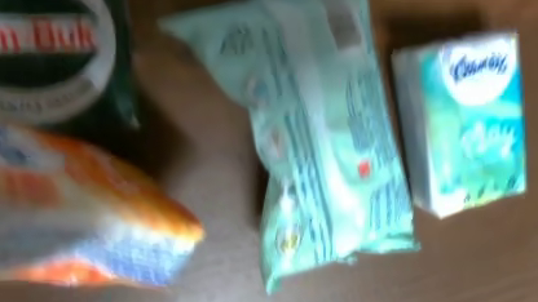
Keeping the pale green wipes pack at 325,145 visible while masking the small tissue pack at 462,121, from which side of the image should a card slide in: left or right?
right
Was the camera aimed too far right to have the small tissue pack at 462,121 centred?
no
